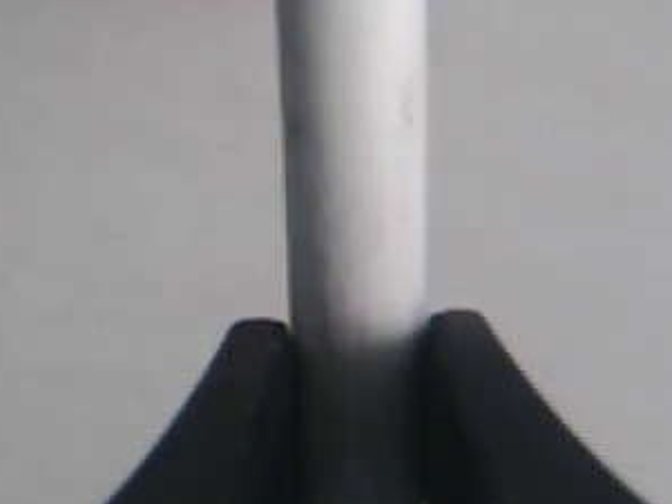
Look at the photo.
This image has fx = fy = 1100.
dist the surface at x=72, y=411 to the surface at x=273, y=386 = 11 in
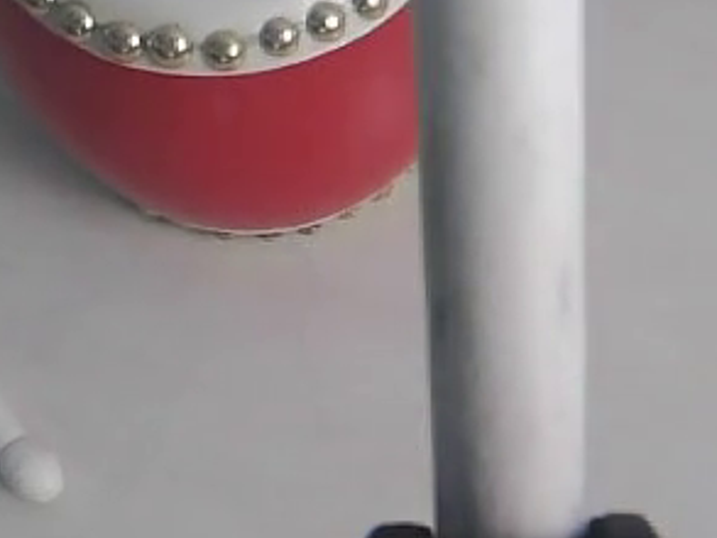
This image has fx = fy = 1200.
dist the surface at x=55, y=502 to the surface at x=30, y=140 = 5 in
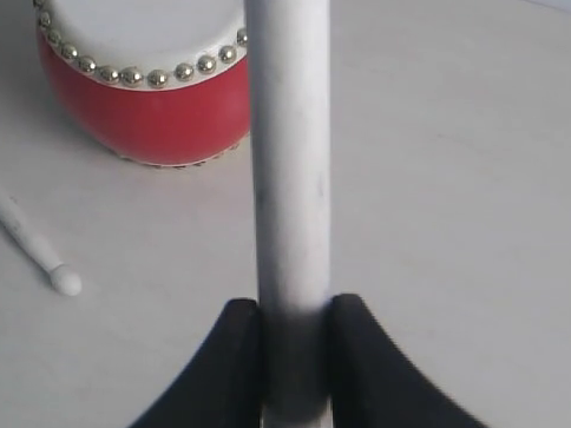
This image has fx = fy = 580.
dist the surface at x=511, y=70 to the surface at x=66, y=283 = 13 in
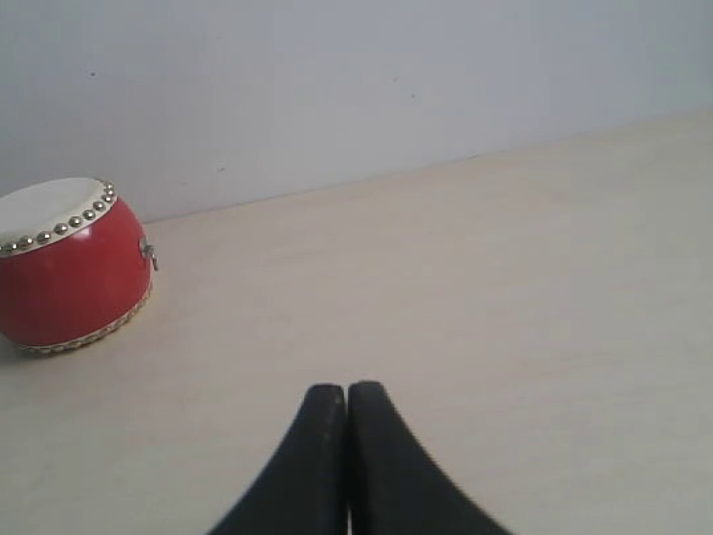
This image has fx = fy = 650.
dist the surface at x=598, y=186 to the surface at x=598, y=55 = 6 in
